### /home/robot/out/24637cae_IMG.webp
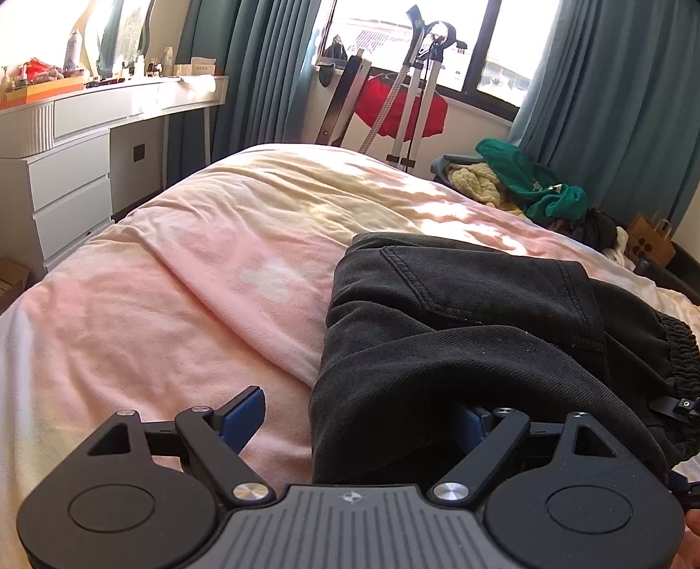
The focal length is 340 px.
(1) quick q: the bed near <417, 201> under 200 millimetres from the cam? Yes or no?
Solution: No.
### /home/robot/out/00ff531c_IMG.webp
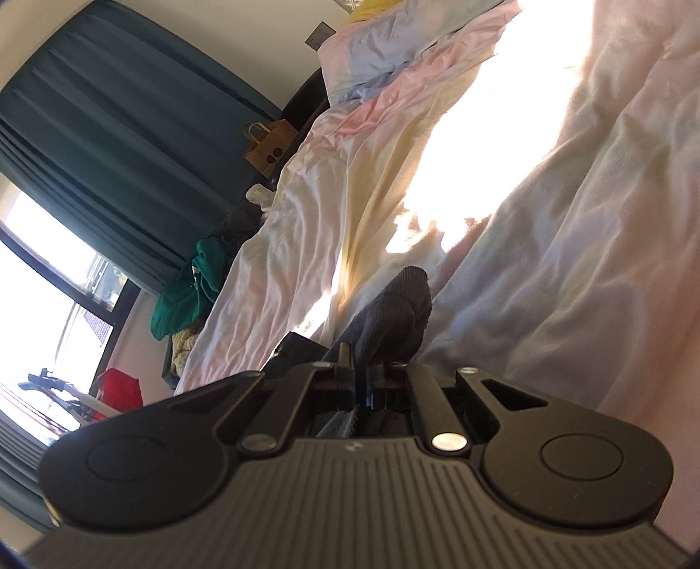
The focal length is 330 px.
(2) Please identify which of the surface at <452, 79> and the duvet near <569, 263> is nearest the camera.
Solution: The duvet near <569, 263>.
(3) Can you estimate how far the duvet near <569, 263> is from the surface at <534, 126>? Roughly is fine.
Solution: 137 millimetres.
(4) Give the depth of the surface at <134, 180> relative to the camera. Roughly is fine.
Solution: 1341 millimetres.
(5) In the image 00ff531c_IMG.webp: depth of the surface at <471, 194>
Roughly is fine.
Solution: 244 millimetres.
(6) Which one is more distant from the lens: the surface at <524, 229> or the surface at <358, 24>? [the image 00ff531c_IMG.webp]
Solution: The surface at <358, 24>.
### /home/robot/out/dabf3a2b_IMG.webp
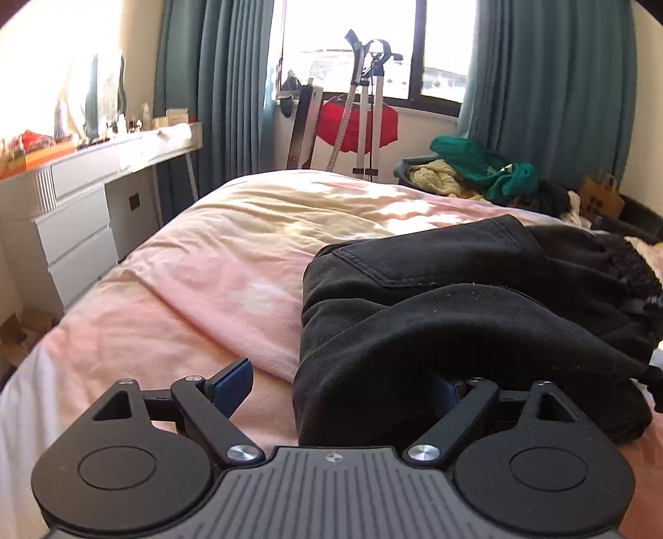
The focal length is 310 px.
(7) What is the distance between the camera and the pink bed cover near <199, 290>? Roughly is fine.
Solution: 309 millimetres.
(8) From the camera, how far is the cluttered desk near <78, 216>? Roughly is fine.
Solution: 803 millimetres.
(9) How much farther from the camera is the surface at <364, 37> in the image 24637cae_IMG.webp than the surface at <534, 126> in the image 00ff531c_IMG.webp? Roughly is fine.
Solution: 1373 millimetres.
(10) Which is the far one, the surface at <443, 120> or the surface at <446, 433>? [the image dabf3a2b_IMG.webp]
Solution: The surface at <443, 120>.
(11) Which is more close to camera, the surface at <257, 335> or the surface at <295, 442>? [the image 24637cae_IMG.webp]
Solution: The surface at <295, 442>.
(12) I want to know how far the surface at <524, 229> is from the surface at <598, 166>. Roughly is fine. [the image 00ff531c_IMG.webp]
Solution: 64 millimetres.
